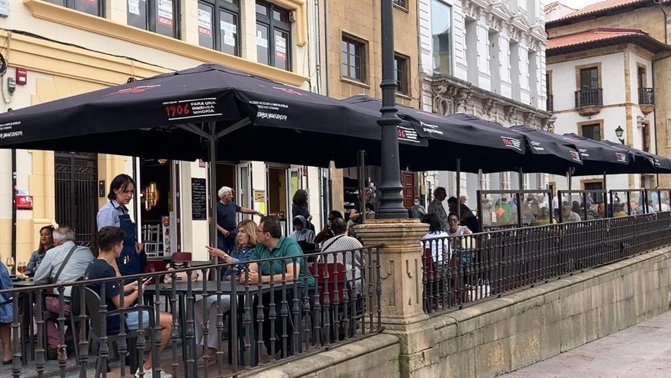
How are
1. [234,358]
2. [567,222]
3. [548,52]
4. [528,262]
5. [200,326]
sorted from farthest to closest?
1. [548,52]
2. [567,222]
3. [528,262]
4. [200,326]
5. [234,358]

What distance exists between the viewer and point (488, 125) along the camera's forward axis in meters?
11.8

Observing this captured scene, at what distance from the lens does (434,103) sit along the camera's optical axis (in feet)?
77.7

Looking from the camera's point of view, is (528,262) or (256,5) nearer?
(528,262)

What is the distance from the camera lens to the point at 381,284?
691 cm

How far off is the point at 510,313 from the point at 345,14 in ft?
42.0

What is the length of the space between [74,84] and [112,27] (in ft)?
4.37

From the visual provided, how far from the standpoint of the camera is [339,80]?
1933 cm

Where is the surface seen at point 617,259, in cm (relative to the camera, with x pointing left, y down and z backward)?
(-504, 126, -1327)

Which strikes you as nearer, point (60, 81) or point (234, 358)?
point (234, 358)

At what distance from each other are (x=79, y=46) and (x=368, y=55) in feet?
32.4

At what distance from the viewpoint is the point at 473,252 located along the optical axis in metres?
8.41

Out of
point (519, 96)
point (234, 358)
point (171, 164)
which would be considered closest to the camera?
point (234, 358)

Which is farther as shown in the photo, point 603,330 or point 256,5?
point 256,5

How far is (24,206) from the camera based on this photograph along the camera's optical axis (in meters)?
11.6

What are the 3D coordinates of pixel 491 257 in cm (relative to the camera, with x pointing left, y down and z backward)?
(-182, 80, -870)

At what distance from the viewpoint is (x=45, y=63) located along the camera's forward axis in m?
11.9

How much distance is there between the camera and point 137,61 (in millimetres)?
13578

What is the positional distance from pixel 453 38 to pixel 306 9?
810cm

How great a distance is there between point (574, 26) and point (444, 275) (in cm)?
4265

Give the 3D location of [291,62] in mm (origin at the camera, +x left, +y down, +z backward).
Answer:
(1083, -3078, -18094)

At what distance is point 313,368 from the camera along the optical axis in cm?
554

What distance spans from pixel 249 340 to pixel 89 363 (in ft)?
4.77
